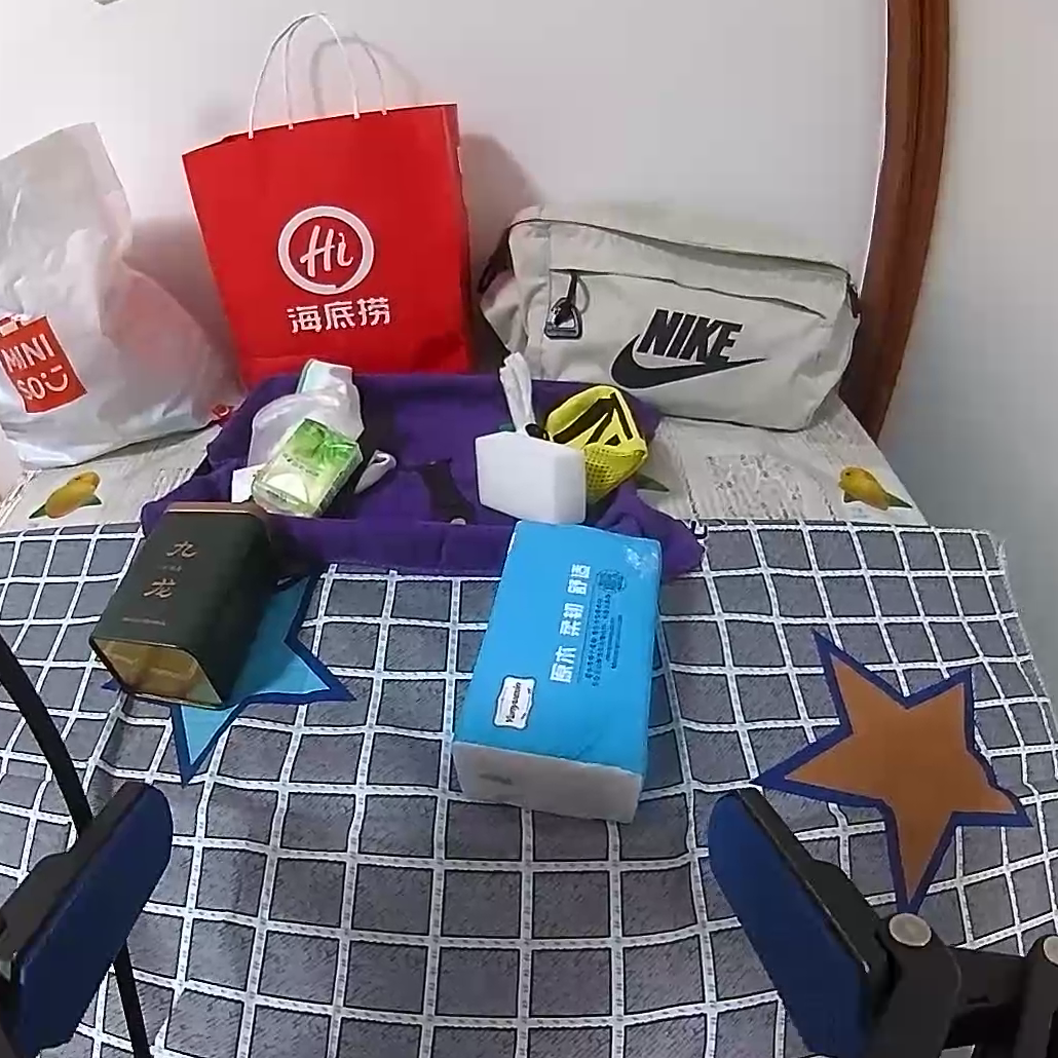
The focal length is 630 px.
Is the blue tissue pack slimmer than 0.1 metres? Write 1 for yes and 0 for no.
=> 1
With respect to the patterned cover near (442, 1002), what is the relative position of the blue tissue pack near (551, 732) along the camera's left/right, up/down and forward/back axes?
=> 0.048 metres to the right, 0.125 metres up and 0.025 metres forward
